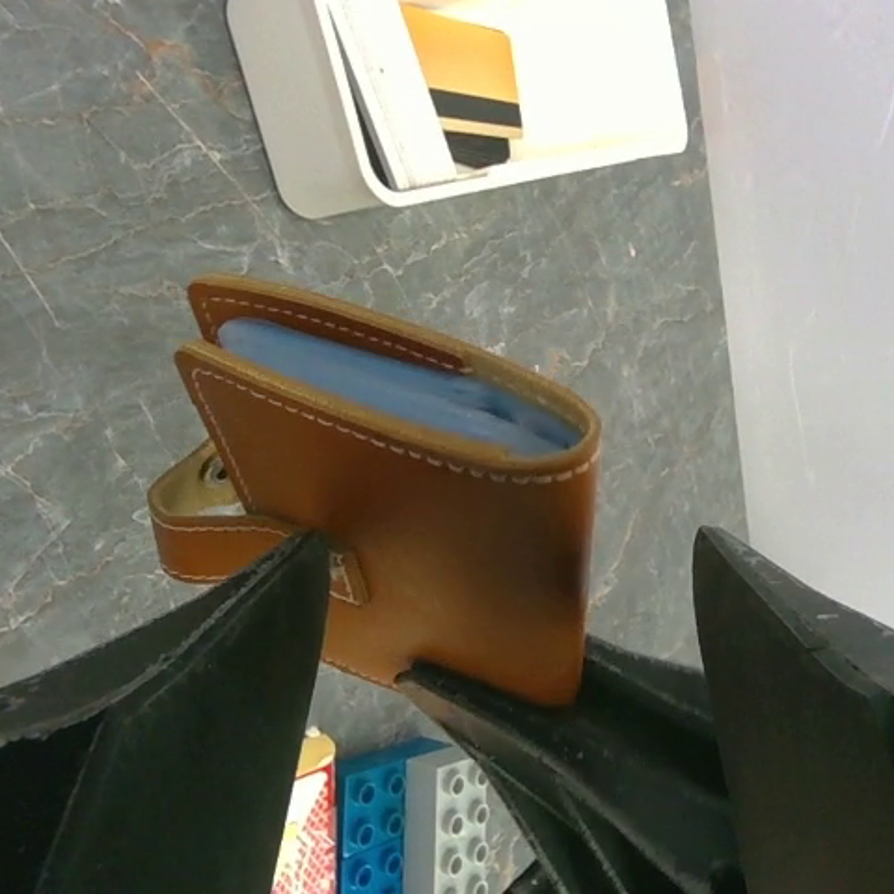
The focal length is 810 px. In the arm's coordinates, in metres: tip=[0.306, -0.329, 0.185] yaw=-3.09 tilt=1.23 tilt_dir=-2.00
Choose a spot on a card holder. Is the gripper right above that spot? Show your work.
Card holder: at (423, 513)
Spot straight below the gripper: (77, 545)
Gap right in the image ~ -0.017 m, after correcting for the viewing angle (in raw pixels, the point is right of the landing spot)
Gap up in the image ~ 0.007 m
Image right, in the arm's axes = (cos(yaw), sin(yaw)) = (cos(-3.09), sin(-3.09)) = (-0.999, -0.052)
Image up, in the arm's axes = (-sin(yaw), cos(yaw)) = (0.052, -0.999)
Move = gap right * image right + gap up * image up = -0.017 * (-0.999, -0.052) + 0.007 * (0.052, -0.999) = (0.017, -0.006) m
New position = tip + move = (0.306, -0.329) + (0.017, -0.006) = (0.323, -0.335) m
Length of the move = sqrt(0.017**2 + (-0.006)**2) = 0.018 m
Lined up (within 0.02 m)? 0.018 < 0.02, so yes
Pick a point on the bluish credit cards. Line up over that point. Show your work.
Bluish credit cards: at (395, 380)
Spot straight below the gripper: (77, 545)
Gap right in the image ~ -0.022 m, after correcting for the viewing angle (in raw pixels, the point is right of the landing spot)
Gap up in the image ~ 0.029 m
Image right, in the arm's axes = (cos(yaw), sin(yaw)) = (cos(-3.09), sin(-3.09)) = (-0.999, -0.052)
Image up, in the arm's axes = (-sin(yaw), cos(yaw)) = (0.052, -0.999)
Move = gap right * image right + gap up * image up = -0.022 * (-0.999, -0.052) + 0.029 * (0.052, -0.999) = (0.023, -0.028) m
New position = tip + move = (0.306, -0.329) + (0.023, -0.028) = (0.329, -0.357) m
Length of the move = sqrt(0.023**2 + (-0.028)**2) = 0.036 m
Lined up before moving (within 0.02 m)? 0.036 >= 0.02, so no
